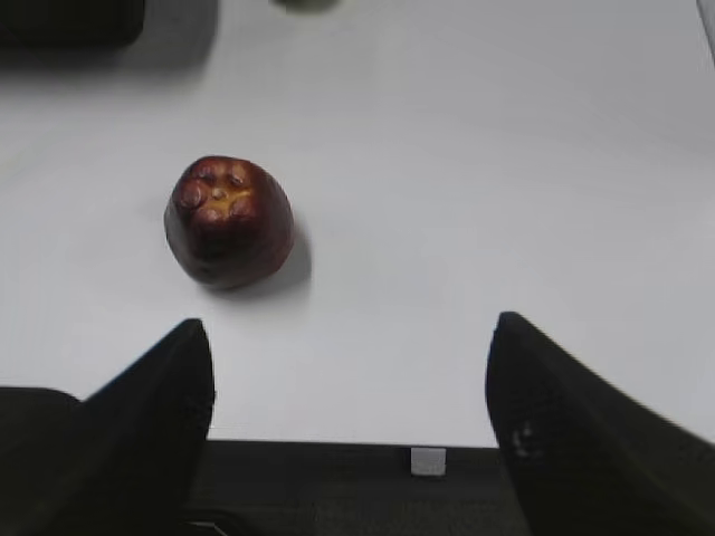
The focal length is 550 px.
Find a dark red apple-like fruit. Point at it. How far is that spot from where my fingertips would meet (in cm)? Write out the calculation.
Where the fingertips would meet: pixel (354, 362), depth ≈ 12.1 cm
Dark red apple-like fruit: pixel (229, 226), depth ≈ 26.2 cm
Ahead = object depth - fingertip depth = 26.2 - 12.1 = 14.1 cm
Right of the fingertips ≈ -6.1 cm
Down from the fingertips ≈ -3.6 cm
Straight-line distance = √(ahead² + right² + down²) = √(14.1² + (-6.1)² + (-3.6)²) = 15.8 cm
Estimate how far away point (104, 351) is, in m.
0.309
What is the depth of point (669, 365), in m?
0.313
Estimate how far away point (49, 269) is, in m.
0.327
